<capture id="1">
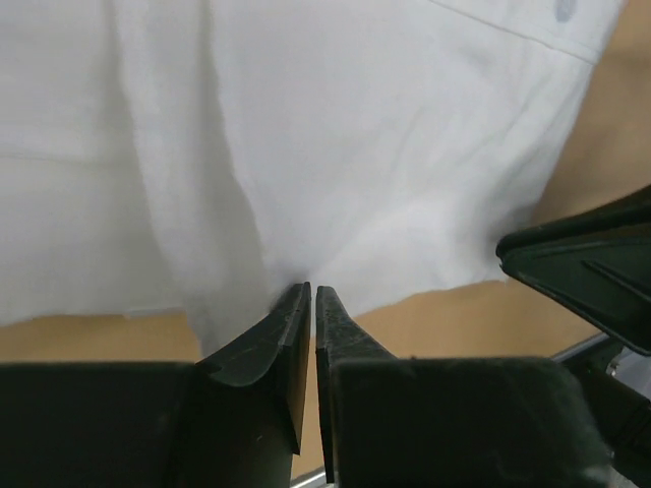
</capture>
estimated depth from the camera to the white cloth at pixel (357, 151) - 15 centimeters
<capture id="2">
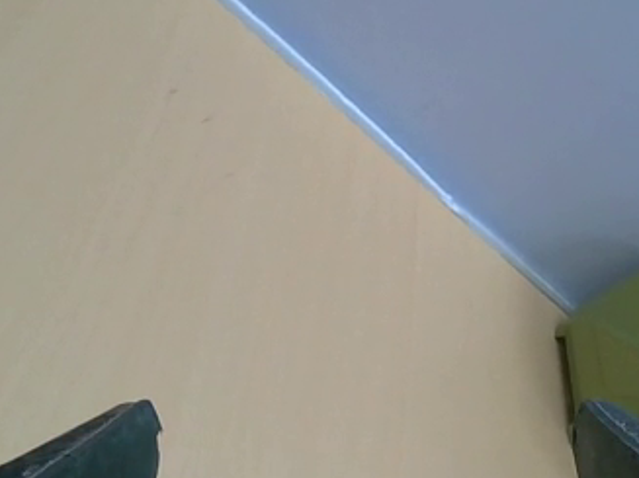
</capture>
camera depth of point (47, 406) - 42 centimeters
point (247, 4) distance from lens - 80 centimeters
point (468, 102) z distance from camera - 83 centimeters
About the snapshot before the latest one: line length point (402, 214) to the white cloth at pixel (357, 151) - 4 centimeters
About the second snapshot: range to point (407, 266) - 74 centimeters
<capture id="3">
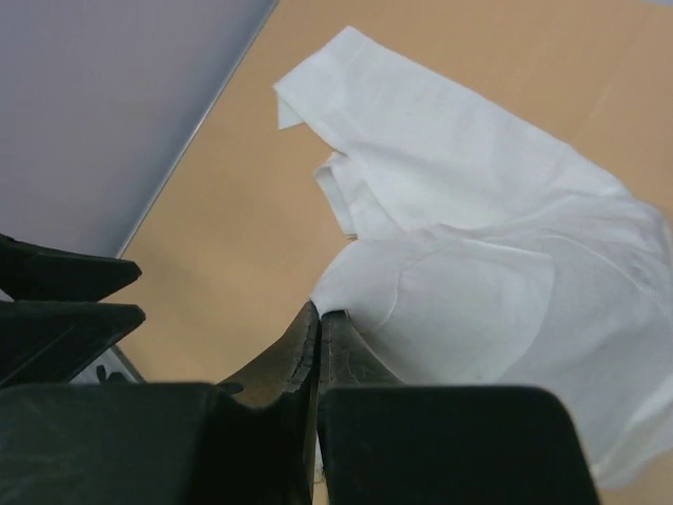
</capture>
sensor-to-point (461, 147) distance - 47 centimeters
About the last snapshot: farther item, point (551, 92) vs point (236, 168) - point (236, 168)
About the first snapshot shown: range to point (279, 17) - 11 centimeters
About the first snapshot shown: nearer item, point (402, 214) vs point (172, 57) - point (172, 57)
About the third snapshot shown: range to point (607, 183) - 40 centimeters
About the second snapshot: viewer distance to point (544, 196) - 90 centimeters
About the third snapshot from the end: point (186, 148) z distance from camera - 12 centimeters
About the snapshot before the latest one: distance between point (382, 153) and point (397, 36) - 12 centimeters
